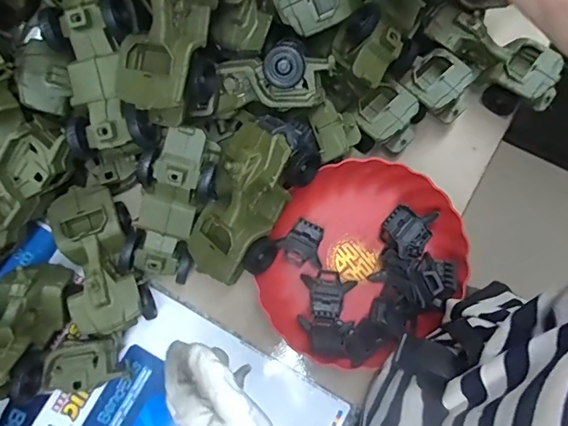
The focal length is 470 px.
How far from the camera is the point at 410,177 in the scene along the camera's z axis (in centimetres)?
56.8

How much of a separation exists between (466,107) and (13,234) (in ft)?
1.958

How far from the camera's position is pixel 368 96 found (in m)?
0.591

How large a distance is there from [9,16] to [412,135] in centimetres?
50.9

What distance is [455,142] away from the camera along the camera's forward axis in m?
0.622

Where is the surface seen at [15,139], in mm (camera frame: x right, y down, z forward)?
(-274, -75, 477)

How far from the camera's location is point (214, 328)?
58.6cm

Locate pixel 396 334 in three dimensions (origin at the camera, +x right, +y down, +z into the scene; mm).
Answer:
(131, 142, 547)

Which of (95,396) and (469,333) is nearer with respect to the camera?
(469,333)

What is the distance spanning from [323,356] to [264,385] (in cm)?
8.6

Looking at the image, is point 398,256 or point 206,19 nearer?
point 206,19

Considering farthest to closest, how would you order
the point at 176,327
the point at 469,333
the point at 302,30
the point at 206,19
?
the point at 176,327 > the point at 302,30 > the point at 206,19 > the point at 469,333

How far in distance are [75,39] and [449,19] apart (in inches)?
17.86

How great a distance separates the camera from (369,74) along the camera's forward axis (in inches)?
21.29

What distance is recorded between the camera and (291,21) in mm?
528

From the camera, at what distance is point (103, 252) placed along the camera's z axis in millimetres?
562

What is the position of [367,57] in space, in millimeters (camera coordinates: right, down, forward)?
(96, -178, 539)

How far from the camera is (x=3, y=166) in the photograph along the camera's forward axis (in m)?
0.497

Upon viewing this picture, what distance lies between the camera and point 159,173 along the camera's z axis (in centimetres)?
51.8

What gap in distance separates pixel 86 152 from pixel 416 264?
391 mm

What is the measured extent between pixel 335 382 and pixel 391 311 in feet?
0.359

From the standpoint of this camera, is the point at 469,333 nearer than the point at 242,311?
Yes

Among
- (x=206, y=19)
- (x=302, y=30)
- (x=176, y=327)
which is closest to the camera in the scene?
(x=206, y=19)
